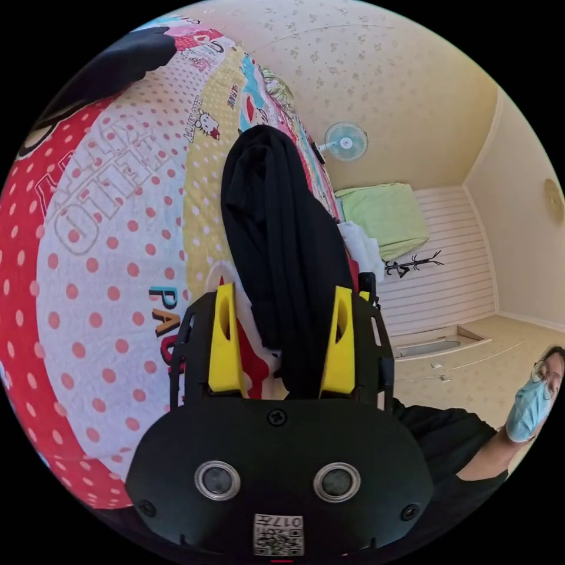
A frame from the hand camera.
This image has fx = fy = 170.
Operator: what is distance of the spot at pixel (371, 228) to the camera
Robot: About 189.0 cm
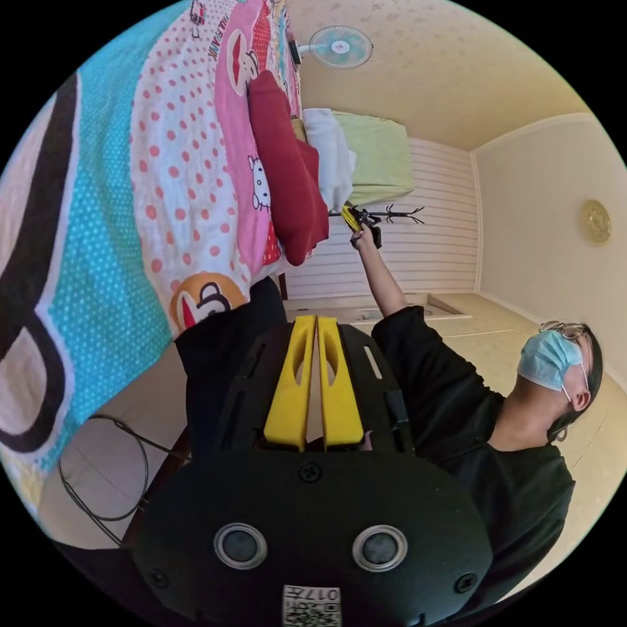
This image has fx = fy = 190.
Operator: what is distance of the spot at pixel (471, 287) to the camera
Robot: About 234.1 cm
